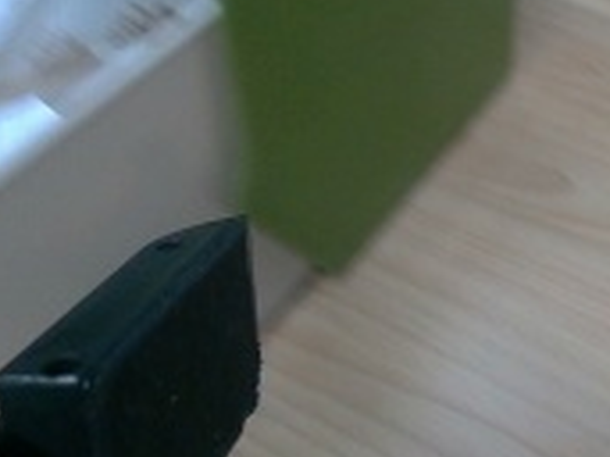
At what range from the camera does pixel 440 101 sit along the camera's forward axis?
0.26 meters

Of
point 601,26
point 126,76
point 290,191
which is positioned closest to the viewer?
point 126,76

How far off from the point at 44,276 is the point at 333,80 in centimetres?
8.4

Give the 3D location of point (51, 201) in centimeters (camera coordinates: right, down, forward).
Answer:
(-4.6, -0.5, 16.0)

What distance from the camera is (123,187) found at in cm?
17.2

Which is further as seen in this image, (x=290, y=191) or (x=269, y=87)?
(x=290, y=191)

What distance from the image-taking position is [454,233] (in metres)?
0.26

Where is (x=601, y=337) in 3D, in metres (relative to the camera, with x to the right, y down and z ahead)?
(0.092, 0.034, 0.230)

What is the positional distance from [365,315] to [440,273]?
29 mm

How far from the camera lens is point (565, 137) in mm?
285

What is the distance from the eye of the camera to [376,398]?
23.1 cm

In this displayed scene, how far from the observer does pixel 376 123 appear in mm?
233

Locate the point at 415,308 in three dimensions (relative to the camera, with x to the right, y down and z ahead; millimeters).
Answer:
(36, 26, 248)

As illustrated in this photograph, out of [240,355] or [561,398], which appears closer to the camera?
[240,355]

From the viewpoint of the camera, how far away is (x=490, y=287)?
248mm

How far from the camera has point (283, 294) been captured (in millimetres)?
249

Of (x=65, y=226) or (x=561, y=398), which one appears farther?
(x=561, y=398)

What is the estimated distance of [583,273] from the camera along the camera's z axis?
245mm

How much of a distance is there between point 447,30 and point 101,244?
5.14 inches

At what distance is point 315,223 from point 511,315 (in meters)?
0.07

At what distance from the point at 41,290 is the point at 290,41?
0.07 meters

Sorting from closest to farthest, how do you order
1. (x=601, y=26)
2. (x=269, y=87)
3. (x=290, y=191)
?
(x=269, y=87), (x=290, y=191), (x=601, y=26)

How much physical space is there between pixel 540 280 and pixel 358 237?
6.2cm
